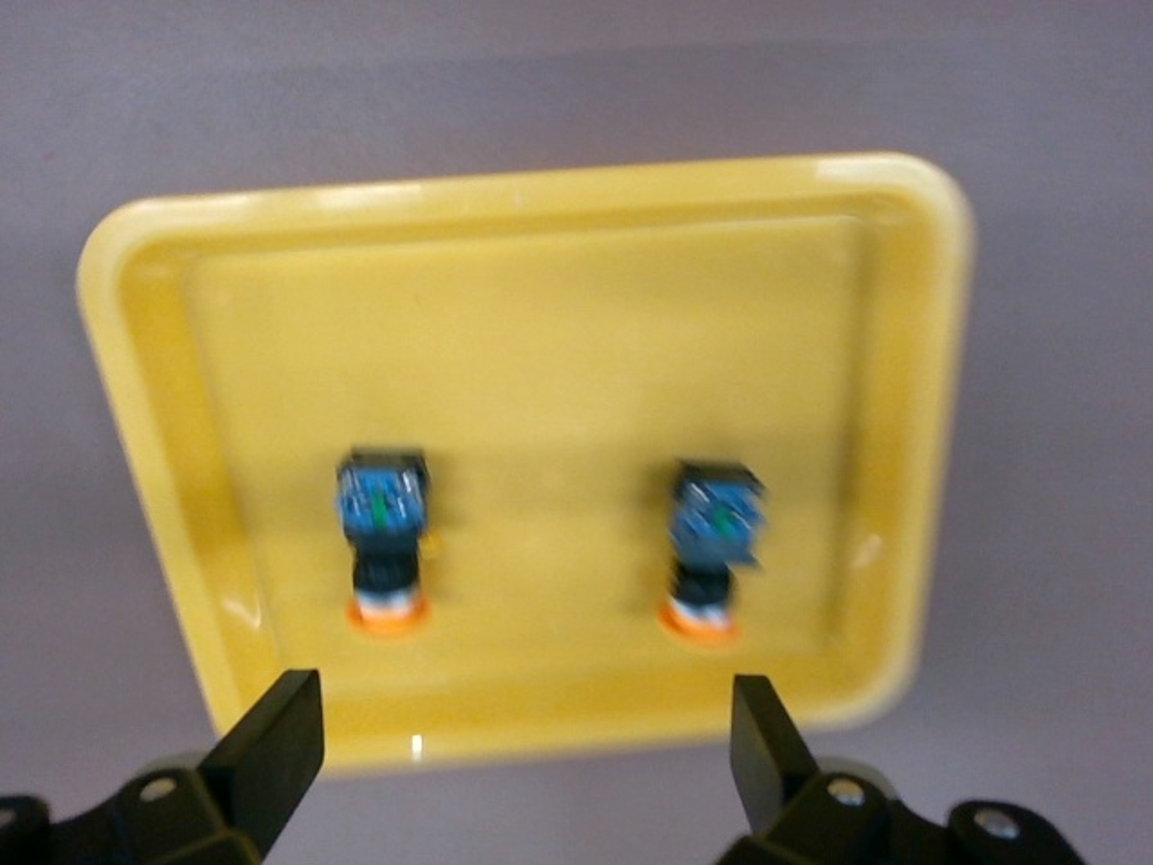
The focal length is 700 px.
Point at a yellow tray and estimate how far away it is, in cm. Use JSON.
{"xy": [566, 332], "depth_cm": 29.6}
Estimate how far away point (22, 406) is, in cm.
29.2
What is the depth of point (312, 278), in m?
0.281
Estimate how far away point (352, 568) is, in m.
0.329
